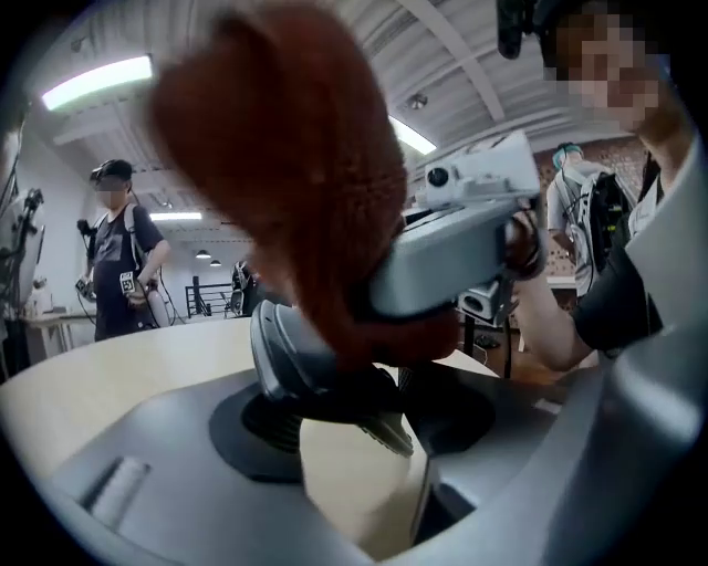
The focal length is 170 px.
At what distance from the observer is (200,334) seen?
1.372ft

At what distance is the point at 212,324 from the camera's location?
51.7 centimetres

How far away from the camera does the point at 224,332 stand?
0.47m

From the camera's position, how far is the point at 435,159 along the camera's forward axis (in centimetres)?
212.5
